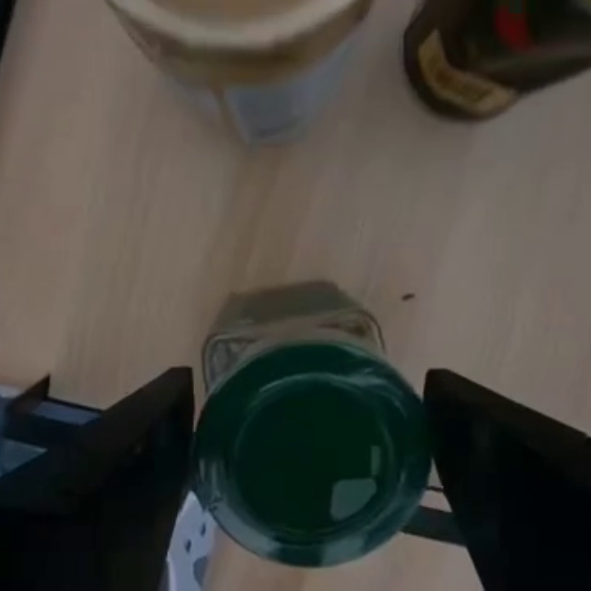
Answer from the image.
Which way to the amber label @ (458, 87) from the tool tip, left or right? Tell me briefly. Should be right.
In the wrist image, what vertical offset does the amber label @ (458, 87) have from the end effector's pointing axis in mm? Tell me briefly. 61 mm up in the wrist view.
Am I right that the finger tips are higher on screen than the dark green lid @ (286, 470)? Yes.
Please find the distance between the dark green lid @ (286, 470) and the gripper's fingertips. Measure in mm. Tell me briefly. 27 mm from the fingertips.
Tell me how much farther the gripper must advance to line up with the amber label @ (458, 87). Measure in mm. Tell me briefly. Roughly 82 mm.
